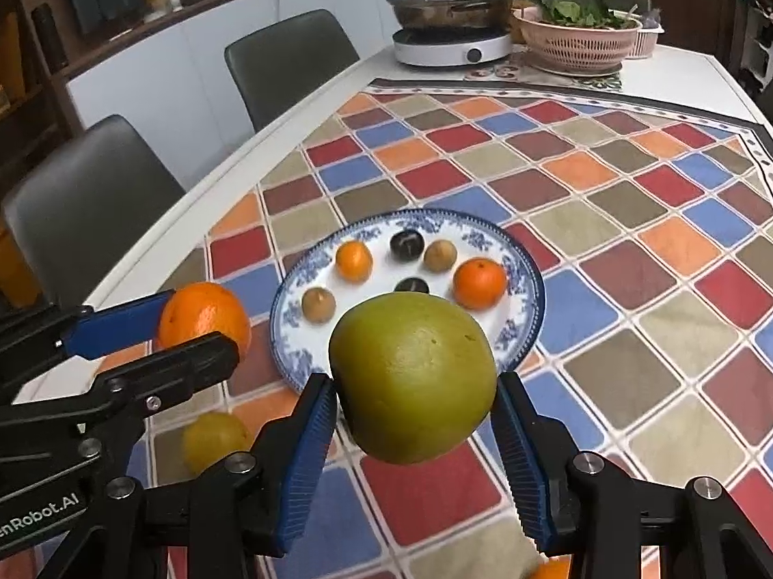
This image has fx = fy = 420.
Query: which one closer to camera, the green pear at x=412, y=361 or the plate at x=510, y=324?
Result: The green pear
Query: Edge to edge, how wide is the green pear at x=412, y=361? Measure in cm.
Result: 4.3 centimeters
